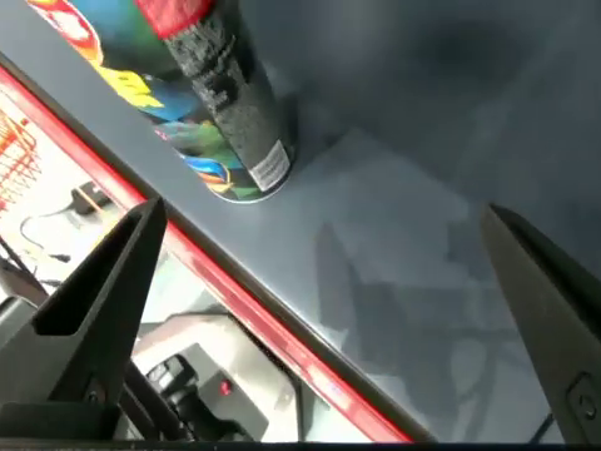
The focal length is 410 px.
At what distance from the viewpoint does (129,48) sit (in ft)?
0.407

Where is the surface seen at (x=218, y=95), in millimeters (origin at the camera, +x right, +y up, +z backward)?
(-32, 51, -160)

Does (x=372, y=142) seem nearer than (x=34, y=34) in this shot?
Yes

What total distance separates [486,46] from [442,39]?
0.030 meters

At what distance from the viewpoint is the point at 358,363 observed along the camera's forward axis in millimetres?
235

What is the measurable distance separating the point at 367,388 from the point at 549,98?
217 mm

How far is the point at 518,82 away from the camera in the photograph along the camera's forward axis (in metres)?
0.270

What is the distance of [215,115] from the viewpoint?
6.67 inches

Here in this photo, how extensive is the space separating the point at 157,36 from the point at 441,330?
8.06 inches

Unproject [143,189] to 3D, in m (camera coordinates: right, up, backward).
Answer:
(-0.111, 0.025, -0.288)

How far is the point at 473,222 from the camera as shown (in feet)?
0.820

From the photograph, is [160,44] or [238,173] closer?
[160,44]

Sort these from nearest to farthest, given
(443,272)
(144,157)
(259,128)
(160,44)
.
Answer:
1. (160,44)
2. (259,128)
3. (443,272)
4. (144,157)

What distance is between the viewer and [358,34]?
0.969ft

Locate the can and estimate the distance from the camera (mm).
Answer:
[222, 100], 163 mm

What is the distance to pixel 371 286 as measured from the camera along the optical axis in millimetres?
247

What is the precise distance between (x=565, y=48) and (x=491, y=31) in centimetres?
4.8

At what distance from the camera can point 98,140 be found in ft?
0.994
